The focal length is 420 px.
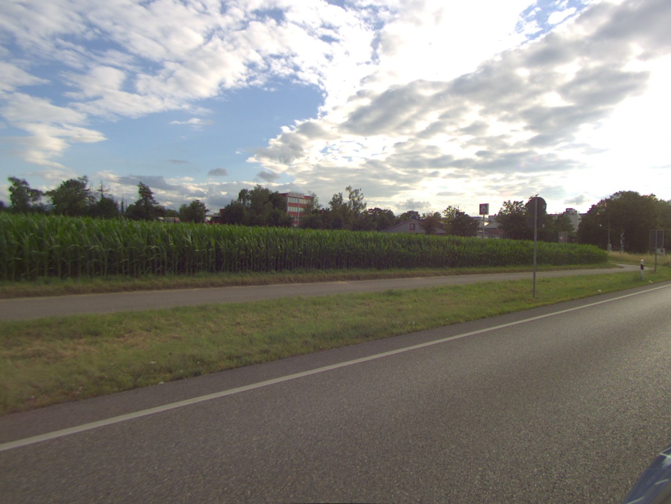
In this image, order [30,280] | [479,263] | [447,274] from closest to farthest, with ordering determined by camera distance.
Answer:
[30,280]
[447,274]
[479,263]

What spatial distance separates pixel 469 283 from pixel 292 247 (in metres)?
7.41

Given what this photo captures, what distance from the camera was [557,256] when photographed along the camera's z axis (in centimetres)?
3376

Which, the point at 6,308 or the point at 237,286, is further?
the point at 237,286

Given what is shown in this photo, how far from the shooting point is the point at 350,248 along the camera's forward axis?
18797 mm

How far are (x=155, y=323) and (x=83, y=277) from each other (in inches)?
191

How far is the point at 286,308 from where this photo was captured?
33.1 feet

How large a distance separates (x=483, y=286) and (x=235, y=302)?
34.8 feet

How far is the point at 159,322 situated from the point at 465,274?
58.6ft

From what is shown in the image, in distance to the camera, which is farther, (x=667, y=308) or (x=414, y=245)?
(x=414, y=245)

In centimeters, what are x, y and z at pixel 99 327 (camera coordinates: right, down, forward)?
(-431, 133, 764)

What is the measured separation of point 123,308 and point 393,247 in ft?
44.0

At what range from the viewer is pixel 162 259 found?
44.6 feet

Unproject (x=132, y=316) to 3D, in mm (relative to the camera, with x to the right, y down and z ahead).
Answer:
(-4104, 1261, 8450)

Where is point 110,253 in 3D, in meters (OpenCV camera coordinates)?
(-6.95, 0.04, 12.90)

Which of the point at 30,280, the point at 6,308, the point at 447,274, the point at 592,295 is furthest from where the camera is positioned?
the point at 447,274

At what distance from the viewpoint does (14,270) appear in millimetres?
11878

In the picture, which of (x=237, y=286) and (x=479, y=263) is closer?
(x=237, y=286)

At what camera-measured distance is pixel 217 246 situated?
15595 mm

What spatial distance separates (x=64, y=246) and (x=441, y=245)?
17788 millimetres

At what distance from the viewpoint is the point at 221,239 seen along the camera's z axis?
50.6 ft

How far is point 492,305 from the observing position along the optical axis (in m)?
10.8

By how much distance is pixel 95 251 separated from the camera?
12.2m
